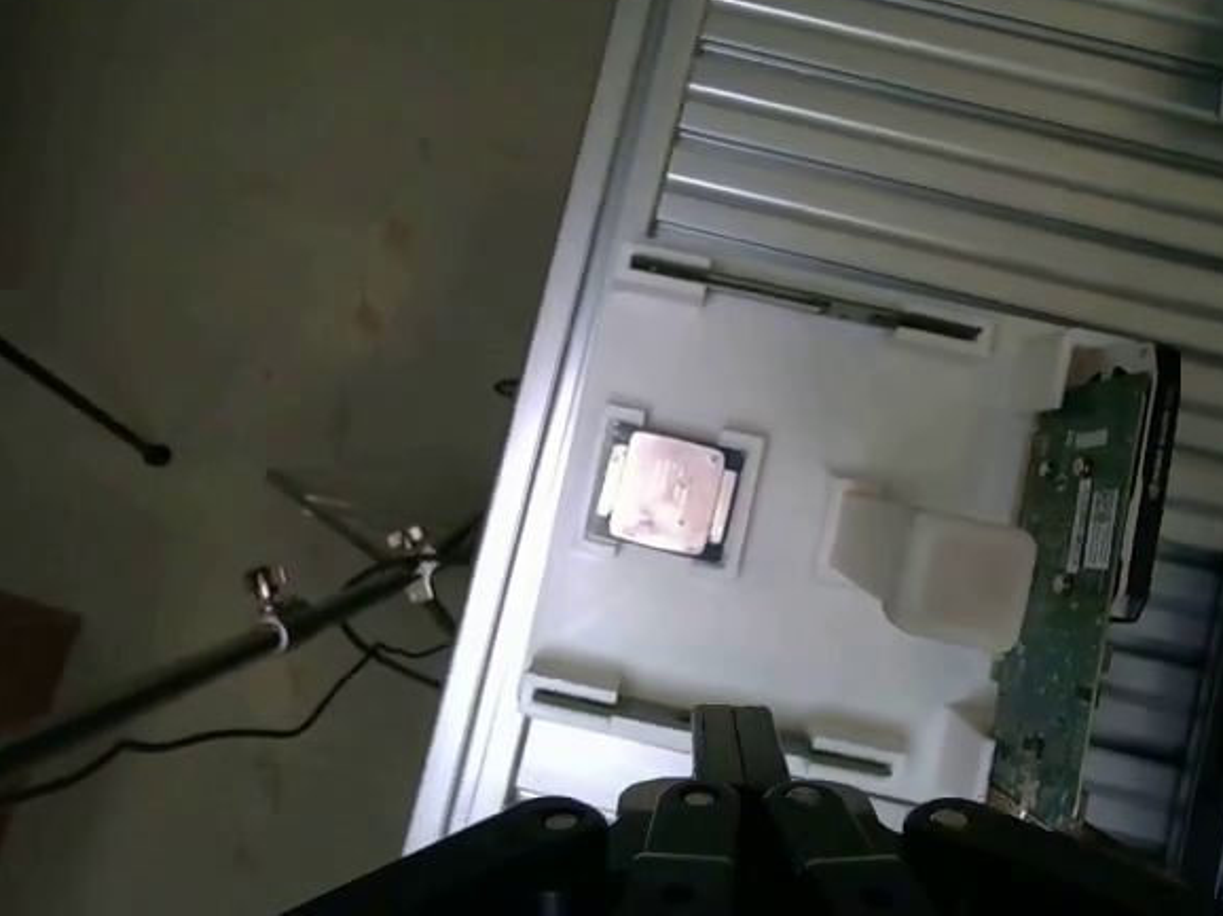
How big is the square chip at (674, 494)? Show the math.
Real size ≈ 5.1 cm
Endpoints: (601, 478), (731, 507)
Apparent size = sqrt((731 - 601)^2 + (507 - 478)^2) = 133 px
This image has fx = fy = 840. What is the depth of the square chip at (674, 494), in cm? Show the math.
Distance from the camera = focal length * real size / apparent size = 840 * 5.1 / 133 = 32.2 cm
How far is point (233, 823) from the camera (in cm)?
116.0
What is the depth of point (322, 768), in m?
1.158
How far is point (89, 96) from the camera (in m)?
1.245
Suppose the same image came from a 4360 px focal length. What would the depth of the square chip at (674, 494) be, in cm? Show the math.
Distance from the camera = focal length * real size / apparent size = 4360 * 5.1 / 133 = 167.2 cm
